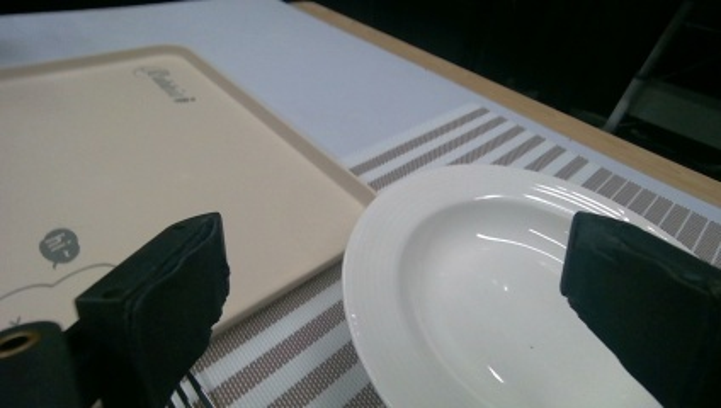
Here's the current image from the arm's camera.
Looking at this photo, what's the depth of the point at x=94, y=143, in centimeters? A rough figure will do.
roughly 30 centimeters
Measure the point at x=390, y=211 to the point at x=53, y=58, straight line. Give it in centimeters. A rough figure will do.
roughly 44 centimeters
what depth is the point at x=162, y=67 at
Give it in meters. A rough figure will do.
roughly 0.41 meters
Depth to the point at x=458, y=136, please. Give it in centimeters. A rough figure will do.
roughly 36 centimeters
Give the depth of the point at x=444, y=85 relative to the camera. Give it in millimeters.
roughly 453 millimeters
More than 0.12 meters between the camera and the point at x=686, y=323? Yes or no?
no
